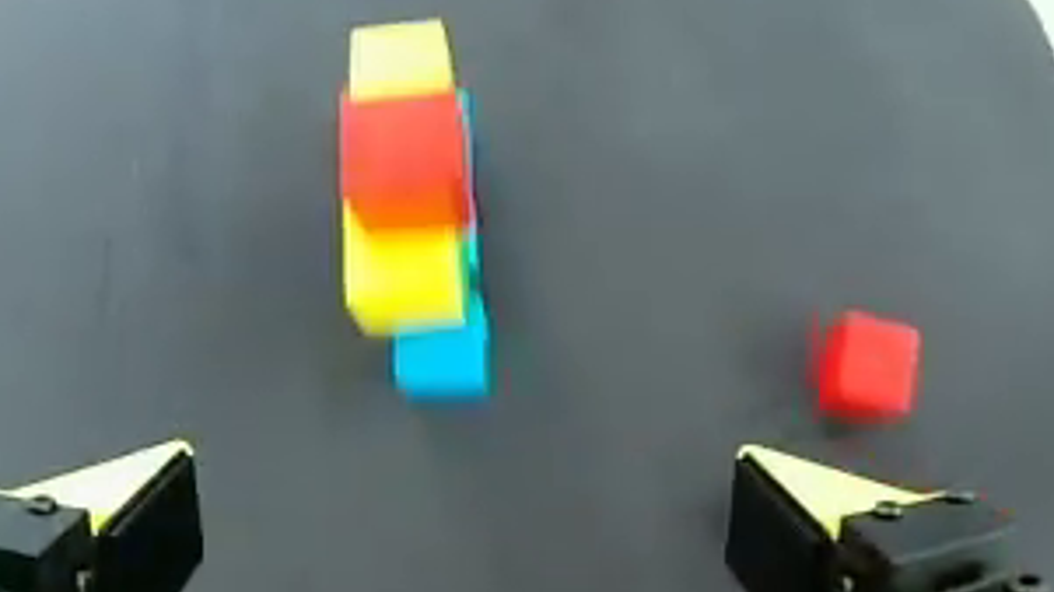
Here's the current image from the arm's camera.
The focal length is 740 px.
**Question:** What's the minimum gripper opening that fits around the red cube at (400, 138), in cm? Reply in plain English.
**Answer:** The real width of the red cube at (400, 138) is roughly 3.1 centimeters.

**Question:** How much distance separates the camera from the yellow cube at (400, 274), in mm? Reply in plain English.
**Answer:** From where the picture was taken, the yellow cube at (400, 274) is about 199 millimeters away.

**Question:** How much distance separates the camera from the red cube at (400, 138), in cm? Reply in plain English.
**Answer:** The red cube at (400, 138) appears at a camera distance of 18.4 centimeters.

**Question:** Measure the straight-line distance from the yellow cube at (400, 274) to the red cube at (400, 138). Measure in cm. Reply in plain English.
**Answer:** The direct distance between the yellow cube at (400, 274) and the red cube at (400, 138) works out to 3.9 centimeters.

